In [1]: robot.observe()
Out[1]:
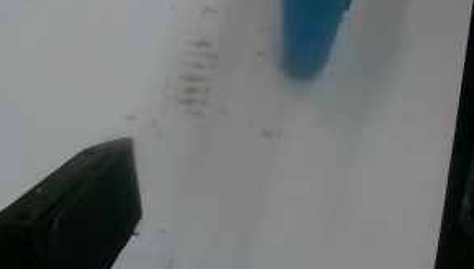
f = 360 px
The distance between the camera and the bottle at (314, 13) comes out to 8.1 inches.
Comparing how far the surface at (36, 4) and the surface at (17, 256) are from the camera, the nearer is the surface at (17, 256).
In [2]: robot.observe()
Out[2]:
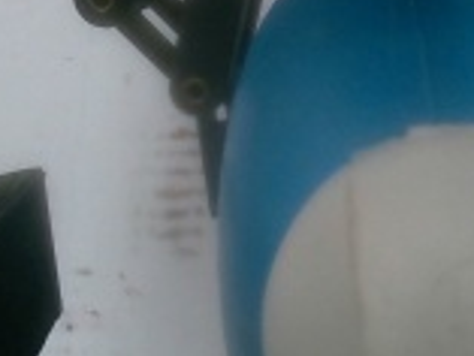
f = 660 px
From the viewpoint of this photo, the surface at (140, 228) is 14.7 inches away.
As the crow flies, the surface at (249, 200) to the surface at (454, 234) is 1.0 inches.
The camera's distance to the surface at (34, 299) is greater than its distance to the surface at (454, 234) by 2.4 inches.
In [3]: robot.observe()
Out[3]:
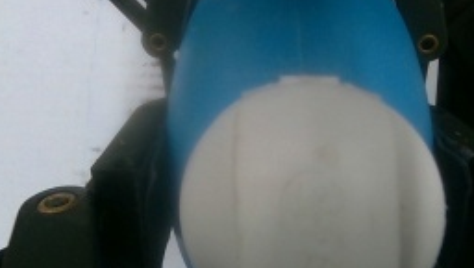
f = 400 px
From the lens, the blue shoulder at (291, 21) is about 3.1 inches away.
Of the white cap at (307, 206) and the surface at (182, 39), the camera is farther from the surface at (182, 39).
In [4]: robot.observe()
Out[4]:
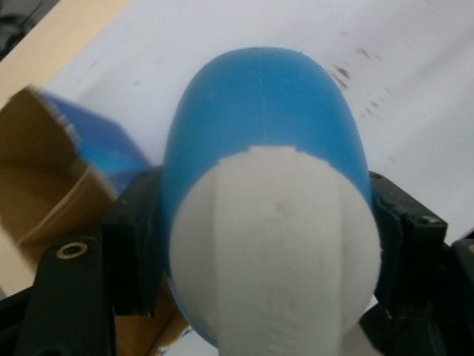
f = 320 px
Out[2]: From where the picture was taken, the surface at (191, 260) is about 14.3 inches away.
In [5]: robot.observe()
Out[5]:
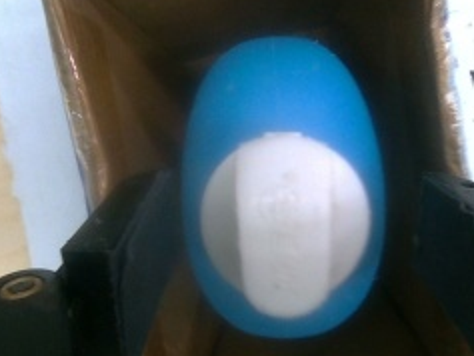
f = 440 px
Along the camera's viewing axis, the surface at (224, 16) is 7.3 inches out.
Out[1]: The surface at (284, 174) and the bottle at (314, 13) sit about 5.8 inches from each other.
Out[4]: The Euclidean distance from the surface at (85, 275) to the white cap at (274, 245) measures 1.5 inches.
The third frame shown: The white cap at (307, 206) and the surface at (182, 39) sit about 2.2 inches from each other.
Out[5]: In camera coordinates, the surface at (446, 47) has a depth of 4.2 inches.
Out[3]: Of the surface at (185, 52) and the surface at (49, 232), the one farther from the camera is the surface at (185, 52).
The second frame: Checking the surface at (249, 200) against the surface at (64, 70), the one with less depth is the surface at (249, 200).
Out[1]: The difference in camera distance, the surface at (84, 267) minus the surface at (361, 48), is -9.7 inches.
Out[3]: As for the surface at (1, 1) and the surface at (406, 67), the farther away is the surface at (1, 1).
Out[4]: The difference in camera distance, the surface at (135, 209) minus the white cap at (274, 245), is 0.8 inches.
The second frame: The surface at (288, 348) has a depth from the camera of 2.0 inches.
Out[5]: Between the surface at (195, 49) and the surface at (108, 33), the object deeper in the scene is the surface at (195, 49).
